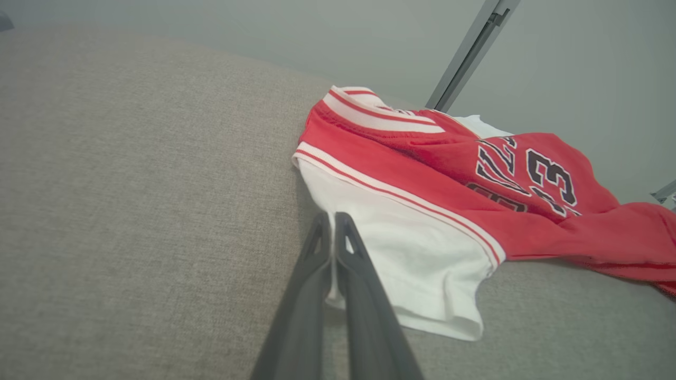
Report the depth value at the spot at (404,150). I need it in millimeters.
207 mm.
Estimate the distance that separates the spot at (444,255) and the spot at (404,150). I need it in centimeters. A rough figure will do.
9 cm.
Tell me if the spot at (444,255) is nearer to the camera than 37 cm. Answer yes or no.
Yes.
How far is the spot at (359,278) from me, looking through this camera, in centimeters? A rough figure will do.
7 cm.
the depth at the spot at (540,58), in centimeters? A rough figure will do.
58 cm.
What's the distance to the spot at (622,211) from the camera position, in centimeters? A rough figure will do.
23 cm.
